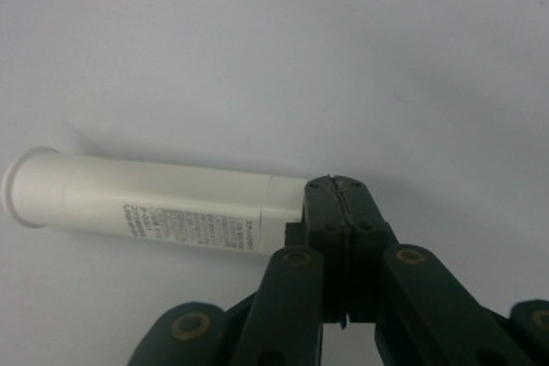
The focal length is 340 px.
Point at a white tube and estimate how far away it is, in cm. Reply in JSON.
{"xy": [197, 206], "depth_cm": 8.9}
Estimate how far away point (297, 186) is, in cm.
9.7
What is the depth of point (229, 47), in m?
0.12
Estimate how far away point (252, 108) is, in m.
0.12
